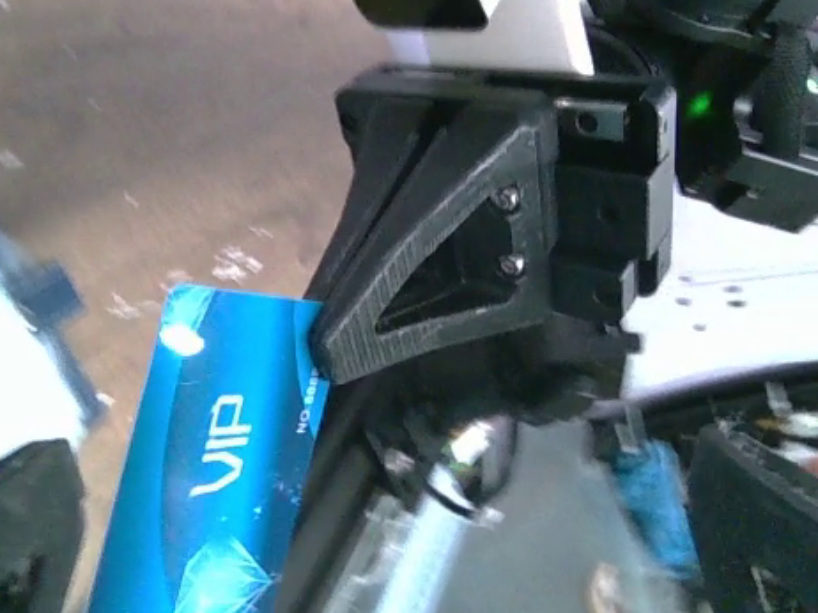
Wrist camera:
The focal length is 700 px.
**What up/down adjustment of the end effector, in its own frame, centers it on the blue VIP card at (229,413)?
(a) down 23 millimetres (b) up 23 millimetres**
a

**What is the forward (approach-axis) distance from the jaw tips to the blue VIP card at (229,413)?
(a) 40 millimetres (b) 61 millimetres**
a

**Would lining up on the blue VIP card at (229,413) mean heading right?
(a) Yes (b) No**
b

